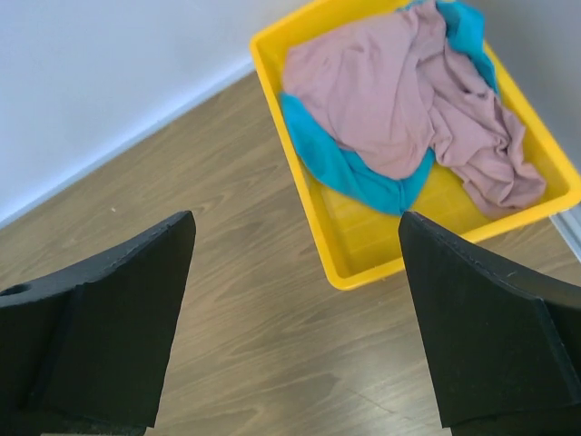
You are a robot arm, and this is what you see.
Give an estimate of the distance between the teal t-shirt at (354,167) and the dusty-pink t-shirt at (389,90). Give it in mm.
about 113 mm
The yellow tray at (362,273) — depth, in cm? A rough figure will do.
about 38 cm
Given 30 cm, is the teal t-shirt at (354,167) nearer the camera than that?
no
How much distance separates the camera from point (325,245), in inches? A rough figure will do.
about 17 in
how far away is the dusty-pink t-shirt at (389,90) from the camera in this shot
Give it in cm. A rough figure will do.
about 48 cm
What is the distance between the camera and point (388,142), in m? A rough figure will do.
about 0.47 m
